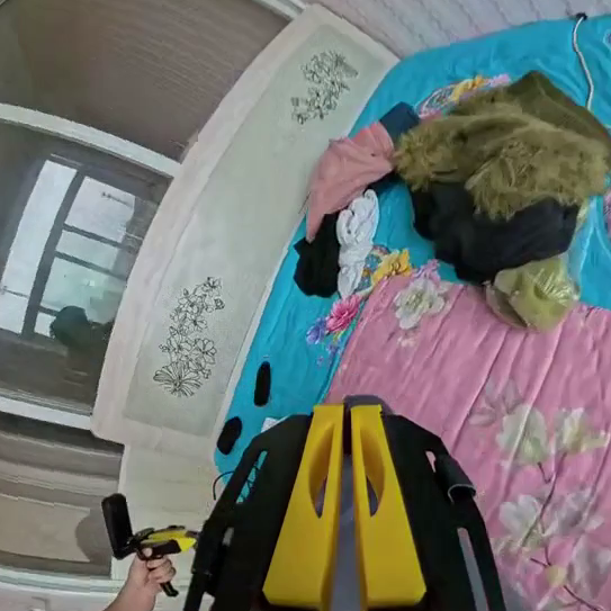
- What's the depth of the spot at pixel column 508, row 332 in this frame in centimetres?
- 38.8 centimeters
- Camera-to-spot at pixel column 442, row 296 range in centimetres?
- 50.9 centimeters
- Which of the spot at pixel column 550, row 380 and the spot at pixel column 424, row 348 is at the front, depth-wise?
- The spot at pixel column 550, row 380
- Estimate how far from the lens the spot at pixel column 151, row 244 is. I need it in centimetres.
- 85.7 centimeters
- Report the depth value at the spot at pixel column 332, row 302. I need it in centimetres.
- 77.7 centimeters
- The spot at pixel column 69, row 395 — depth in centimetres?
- 84.0 centimeters
